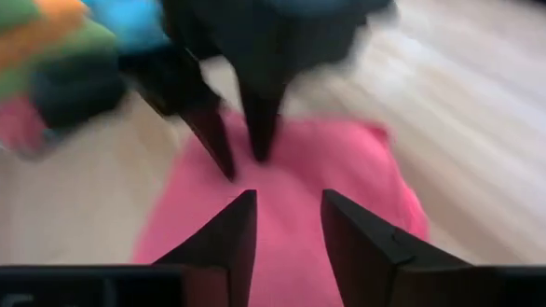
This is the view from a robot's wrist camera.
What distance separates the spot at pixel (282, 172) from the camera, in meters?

0.206 m

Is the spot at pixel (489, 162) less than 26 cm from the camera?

yes

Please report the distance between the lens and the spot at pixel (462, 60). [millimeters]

273 mm

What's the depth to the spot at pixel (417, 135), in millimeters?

224 mm

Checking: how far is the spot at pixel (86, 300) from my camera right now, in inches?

1.4 in

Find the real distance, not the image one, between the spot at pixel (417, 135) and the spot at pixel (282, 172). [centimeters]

10.4 cm

